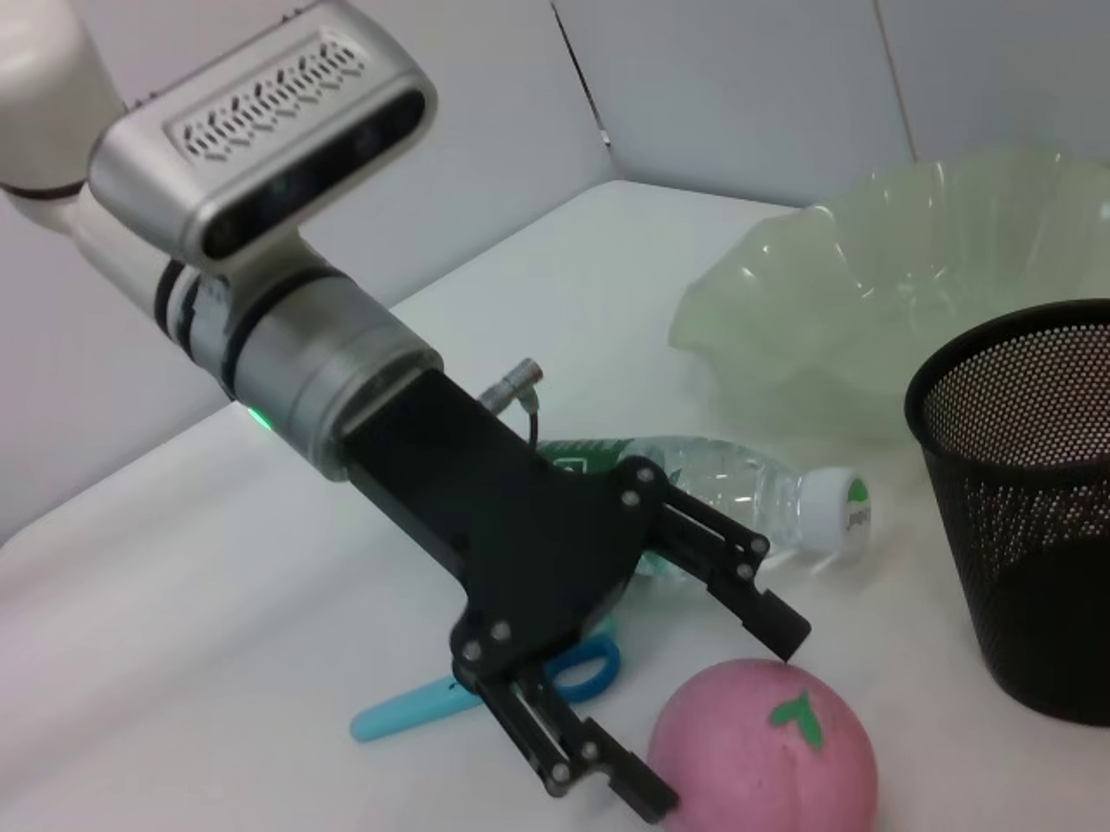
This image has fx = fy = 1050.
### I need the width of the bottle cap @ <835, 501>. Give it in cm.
Approximately 2.6 cm.

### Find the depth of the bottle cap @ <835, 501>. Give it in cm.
Approximately 39.3 cm.

